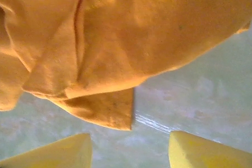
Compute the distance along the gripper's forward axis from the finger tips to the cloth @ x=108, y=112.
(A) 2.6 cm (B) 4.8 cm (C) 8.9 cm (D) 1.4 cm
C
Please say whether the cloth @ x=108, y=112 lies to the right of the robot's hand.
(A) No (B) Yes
A
